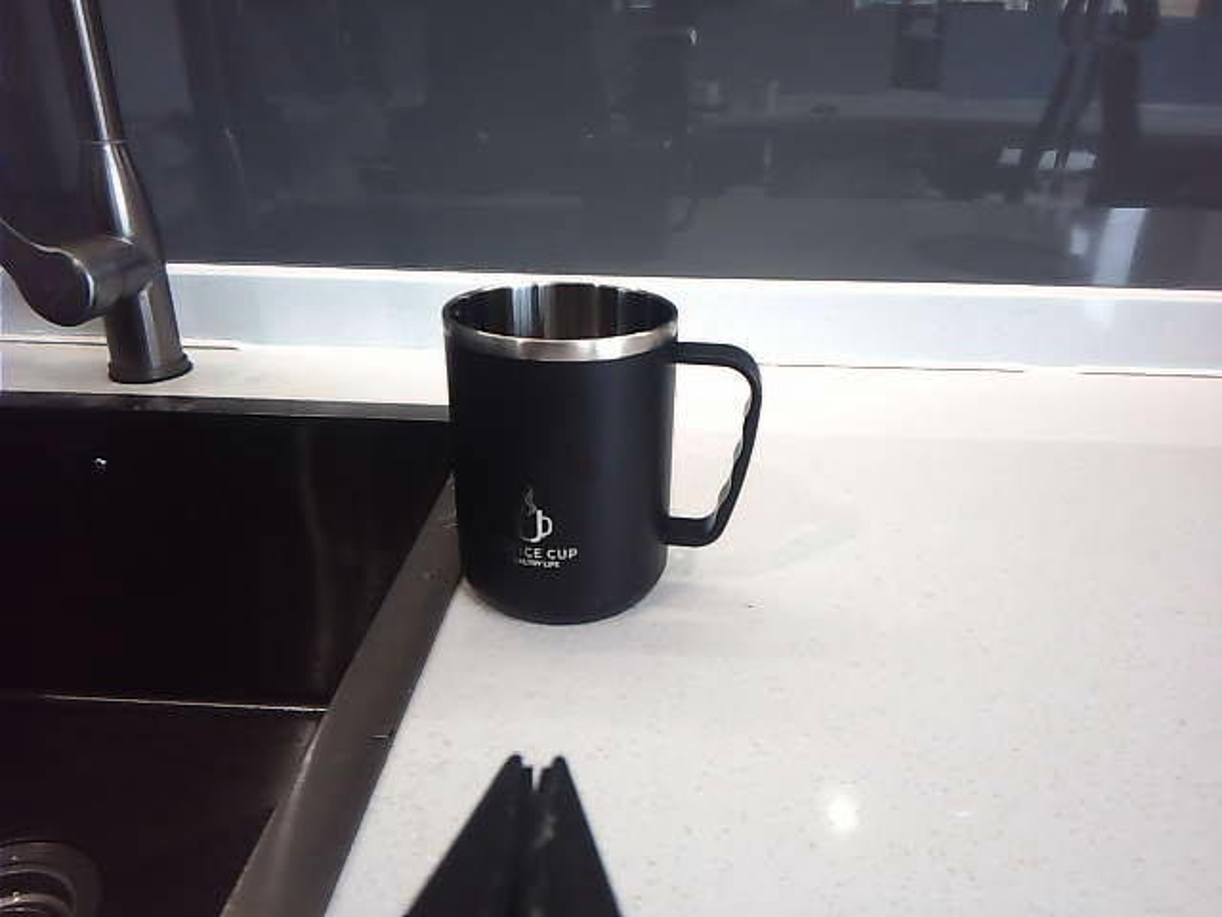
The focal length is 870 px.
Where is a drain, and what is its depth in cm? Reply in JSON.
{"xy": [31, 881], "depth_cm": 22.7}
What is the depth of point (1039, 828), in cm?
23.8
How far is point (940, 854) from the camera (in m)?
0.229
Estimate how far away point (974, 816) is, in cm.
24.1
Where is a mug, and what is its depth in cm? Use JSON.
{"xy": [560, 459], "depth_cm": 28.9}
